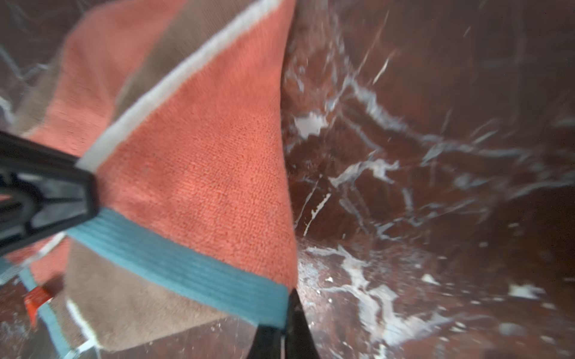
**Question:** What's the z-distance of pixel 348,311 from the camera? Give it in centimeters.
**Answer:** 14 cm

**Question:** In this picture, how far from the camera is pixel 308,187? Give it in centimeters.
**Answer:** 14 cm

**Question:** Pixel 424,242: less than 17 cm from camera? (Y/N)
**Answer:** Y

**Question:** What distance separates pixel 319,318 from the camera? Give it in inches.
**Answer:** 6 in

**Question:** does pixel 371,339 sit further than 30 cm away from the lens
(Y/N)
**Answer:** N

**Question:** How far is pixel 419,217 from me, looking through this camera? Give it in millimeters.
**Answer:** 126 mm

